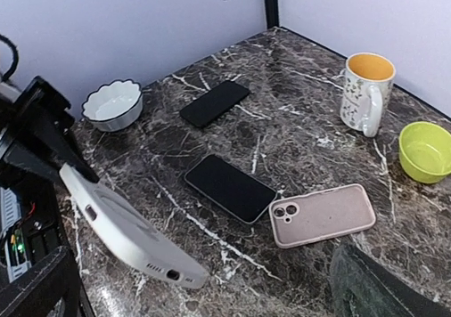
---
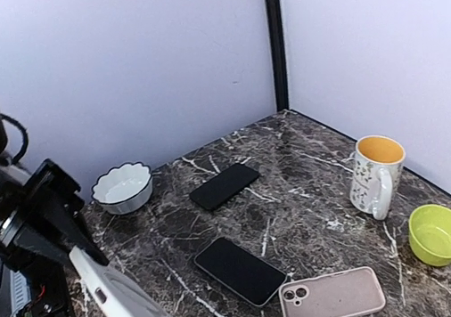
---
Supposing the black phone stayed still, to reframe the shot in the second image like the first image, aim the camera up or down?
down
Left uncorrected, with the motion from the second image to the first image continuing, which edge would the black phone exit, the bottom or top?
top
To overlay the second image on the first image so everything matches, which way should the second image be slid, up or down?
up
